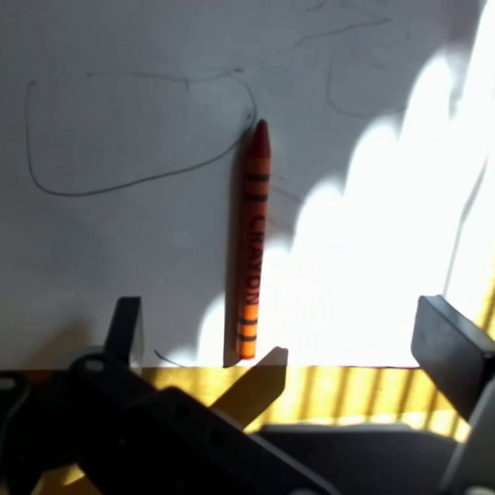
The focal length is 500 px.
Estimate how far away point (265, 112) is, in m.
0.16
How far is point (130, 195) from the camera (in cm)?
15.9
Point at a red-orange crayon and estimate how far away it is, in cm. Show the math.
Location: (254, 247)
Edge pixels: (242, 359), (260, 119)
Size in pixels = √((260 - 242)² + (359 - 119)²) = 241 px
Physical size ≈ 8.5 cm
Depth = focal length × physical size / size in pixels = 500 × 8.5 / 241 = 17.6 cm
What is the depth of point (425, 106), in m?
0.17
